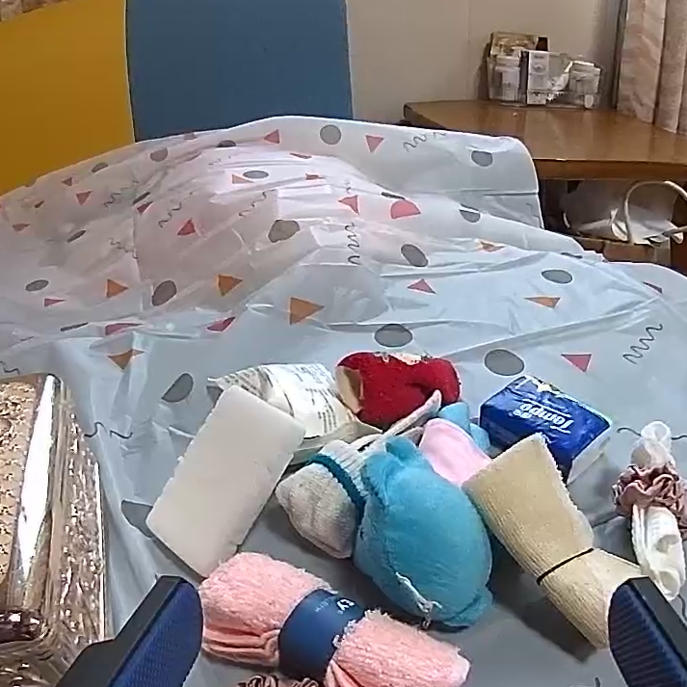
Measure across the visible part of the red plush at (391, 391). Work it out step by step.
Actual size ≈ 8.6 cm
Edges: (337, 388), (459, 396)
Size in the image = √((459 − 337)² + (396 − 388)²) = 122 px
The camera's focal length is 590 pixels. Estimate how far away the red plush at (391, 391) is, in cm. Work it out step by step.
Distance = focal length × actual size / size in the image = 590 × 8.6 / 122 = 41.6 cm
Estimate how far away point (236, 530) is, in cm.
30.6
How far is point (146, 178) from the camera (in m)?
0.742
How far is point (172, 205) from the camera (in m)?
0.626
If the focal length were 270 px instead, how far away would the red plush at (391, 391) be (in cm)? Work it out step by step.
Distance = focal length × actual size / size in the image = 270 × 8.6 / 122 = 19.0 cm
